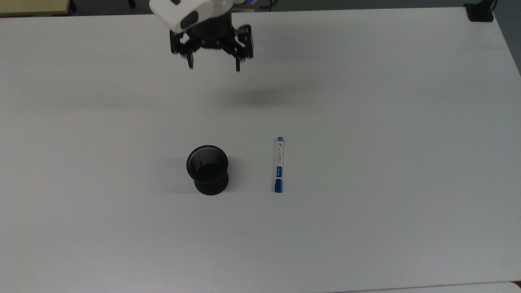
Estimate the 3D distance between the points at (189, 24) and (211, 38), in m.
0.070
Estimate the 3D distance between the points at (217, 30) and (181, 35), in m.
0.089
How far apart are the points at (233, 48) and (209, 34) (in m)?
0.078
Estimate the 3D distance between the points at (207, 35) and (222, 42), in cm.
5.1
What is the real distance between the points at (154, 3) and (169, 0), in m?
0.024
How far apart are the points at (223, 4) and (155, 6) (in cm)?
9.9
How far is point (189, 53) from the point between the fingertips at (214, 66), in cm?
6.6
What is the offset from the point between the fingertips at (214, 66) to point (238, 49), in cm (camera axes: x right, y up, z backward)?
5.0, 2.2, 4.0
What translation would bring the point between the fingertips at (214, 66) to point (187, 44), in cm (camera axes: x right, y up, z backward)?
-4.6, 3.1, 4.2
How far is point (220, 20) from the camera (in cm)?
57.5
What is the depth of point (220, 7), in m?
0.543
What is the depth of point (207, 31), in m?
0.589
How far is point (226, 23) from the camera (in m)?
0.594
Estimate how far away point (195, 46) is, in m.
0.649
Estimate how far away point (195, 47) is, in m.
0.654
